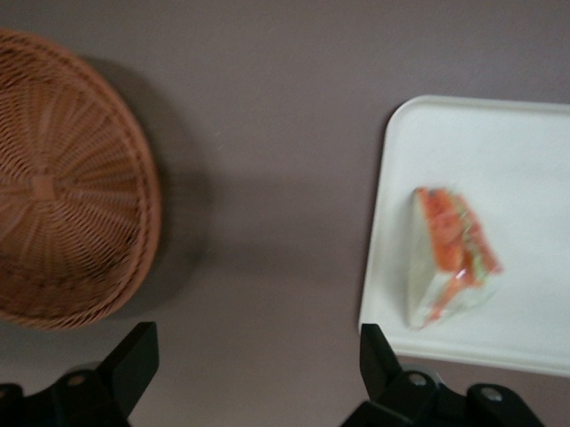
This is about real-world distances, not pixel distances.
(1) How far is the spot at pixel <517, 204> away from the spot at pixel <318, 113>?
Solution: Taking depth into account, the spot at pixel <517, 204> and the spot at pixel <318, 113> are 21.4 centimetres apart.
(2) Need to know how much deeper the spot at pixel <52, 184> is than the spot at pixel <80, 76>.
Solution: Relative to the spot at pixel <80, 76>, the spot at pixel <52, 184> is further back by 7.2 centimetres.
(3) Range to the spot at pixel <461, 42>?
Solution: From the look of it, the spot at pixel <461, 42> is 30.9 centimetres from the camera.
